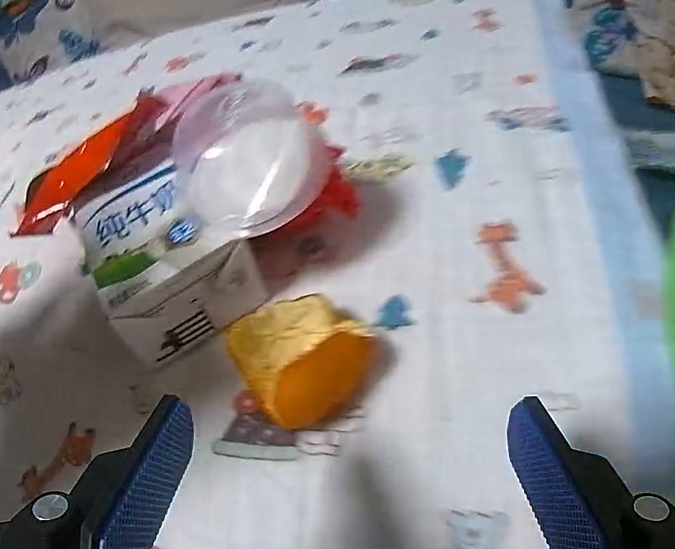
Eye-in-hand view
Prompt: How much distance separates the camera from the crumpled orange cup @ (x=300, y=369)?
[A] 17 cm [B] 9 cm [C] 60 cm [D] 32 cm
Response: A

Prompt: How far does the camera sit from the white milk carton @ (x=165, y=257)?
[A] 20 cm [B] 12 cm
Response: A

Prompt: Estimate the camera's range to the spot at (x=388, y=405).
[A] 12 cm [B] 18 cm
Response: B

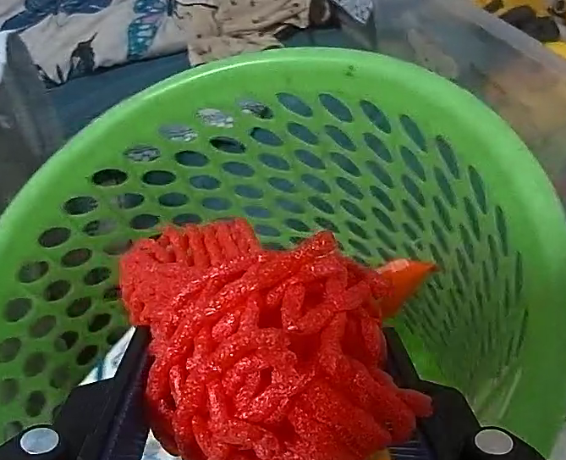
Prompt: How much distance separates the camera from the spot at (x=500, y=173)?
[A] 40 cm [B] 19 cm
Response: B

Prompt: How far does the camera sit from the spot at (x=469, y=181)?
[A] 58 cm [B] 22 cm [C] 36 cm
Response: B

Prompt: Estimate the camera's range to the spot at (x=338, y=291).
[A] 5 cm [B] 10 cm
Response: B

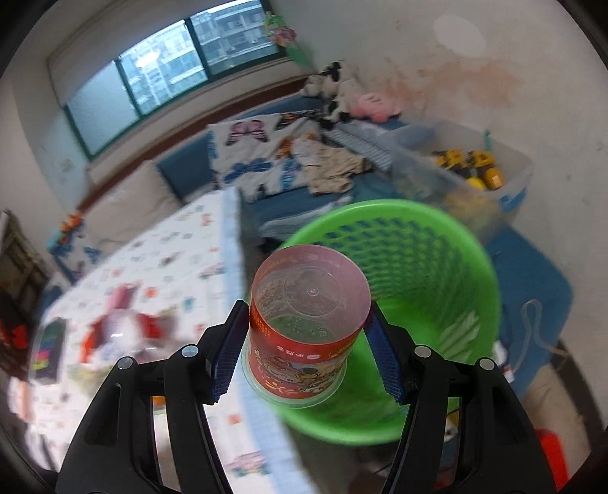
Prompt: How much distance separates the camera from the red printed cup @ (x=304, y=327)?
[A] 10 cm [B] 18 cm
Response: A

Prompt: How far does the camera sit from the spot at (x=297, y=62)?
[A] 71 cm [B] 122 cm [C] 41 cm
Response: B

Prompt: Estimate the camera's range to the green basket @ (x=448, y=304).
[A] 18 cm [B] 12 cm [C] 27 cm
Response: C

